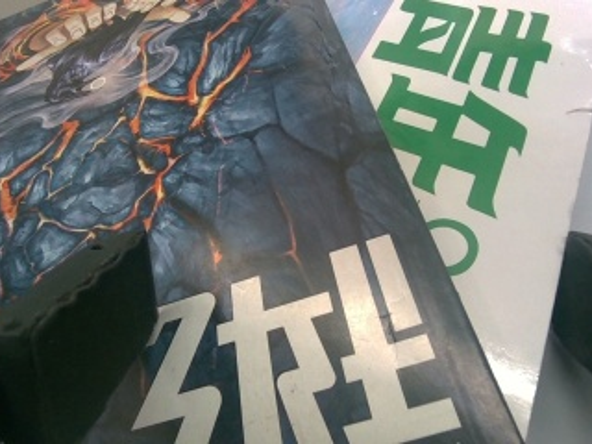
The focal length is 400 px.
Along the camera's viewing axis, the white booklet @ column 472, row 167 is 102 millimetres out.
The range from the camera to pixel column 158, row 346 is 92 millimetres.
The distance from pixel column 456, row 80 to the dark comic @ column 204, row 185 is 82 millimetres.
